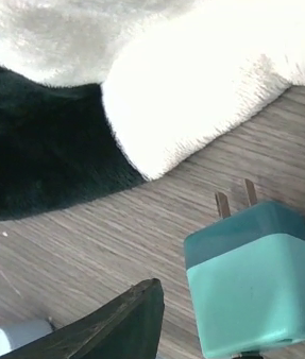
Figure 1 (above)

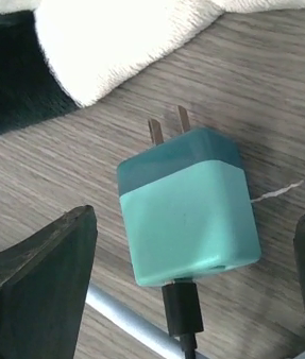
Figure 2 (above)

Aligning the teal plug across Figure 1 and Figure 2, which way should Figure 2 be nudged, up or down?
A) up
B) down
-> B
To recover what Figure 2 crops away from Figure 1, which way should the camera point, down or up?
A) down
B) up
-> B
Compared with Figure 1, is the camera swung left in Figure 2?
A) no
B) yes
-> A
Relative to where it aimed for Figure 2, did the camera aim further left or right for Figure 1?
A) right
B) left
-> B
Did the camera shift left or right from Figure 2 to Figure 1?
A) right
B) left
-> B
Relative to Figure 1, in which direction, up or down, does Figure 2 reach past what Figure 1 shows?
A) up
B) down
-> B
